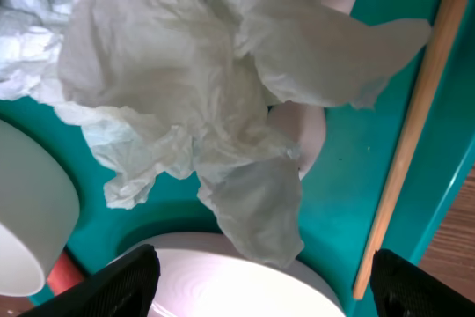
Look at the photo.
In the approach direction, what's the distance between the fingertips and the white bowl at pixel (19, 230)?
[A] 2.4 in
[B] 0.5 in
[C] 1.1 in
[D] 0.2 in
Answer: [C] 1.1 in
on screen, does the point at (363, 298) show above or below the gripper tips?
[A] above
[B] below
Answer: [B] below
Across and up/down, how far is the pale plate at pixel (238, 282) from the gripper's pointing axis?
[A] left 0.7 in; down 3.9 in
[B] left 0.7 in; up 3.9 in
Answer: [A] left 0.7 in; down 3.9 in
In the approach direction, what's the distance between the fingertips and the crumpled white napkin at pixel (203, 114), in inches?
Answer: 0.6 in
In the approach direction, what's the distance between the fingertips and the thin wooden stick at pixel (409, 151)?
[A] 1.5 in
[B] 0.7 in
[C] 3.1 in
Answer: [A] 1.5 in
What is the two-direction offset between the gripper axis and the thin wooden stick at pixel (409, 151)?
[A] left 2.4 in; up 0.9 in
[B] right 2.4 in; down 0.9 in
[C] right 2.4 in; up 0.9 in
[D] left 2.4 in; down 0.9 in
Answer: [C] right 2.4 in; up 0.9 in
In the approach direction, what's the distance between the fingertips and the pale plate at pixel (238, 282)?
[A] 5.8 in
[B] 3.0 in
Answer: [B] 3.0 in
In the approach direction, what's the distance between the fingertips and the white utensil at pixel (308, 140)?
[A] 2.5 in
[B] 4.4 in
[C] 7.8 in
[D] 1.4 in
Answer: [D] 1.4 in
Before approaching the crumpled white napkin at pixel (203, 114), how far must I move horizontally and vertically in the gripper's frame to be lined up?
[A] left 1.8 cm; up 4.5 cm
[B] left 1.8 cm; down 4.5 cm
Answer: [A] left 1.8 cm; up 4.5 cm
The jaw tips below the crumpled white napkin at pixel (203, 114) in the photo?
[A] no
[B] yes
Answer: [B] yes
